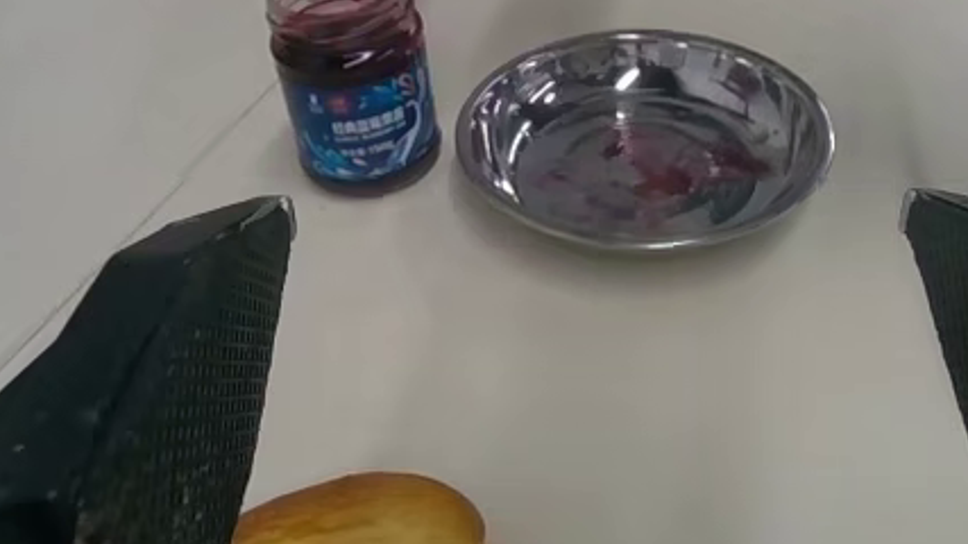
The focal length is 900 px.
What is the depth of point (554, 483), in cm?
24.0
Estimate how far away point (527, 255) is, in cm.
31.5
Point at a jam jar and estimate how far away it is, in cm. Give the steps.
Location: (350, 51)
Endpoints: (285, 94), (426, 58)
Apparent size = √((426 - 285)² + (94 - 58)²) = 146 px
Real size ≈ 5.2 cm
Distance = focal length · real size / apparent size = 900 · 5.2 / 146 = 32.1 cm
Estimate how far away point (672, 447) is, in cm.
24.7
